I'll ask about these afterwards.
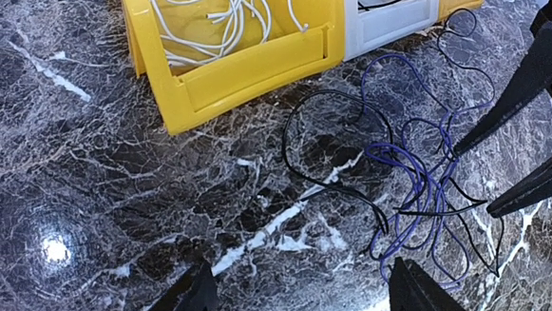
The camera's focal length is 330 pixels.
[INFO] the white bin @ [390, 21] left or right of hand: Right.
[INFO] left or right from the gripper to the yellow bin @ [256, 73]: Left.
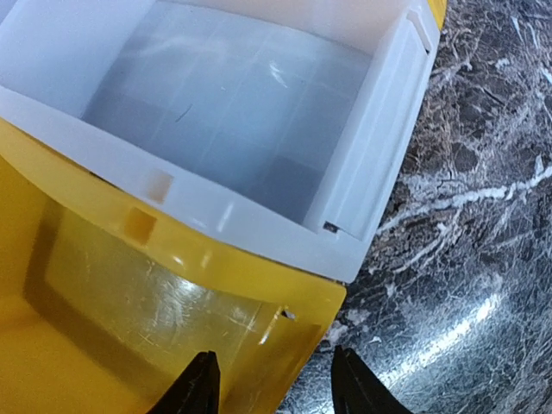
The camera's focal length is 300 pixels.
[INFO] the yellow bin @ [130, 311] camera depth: 13.7 centimeters.
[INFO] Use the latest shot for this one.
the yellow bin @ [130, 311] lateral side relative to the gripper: Left.
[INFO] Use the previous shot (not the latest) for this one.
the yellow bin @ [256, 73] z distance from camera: 17.4 centimeters.
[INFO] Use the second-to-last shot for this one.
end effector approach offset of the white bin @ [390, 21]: 17.2 centimeters.
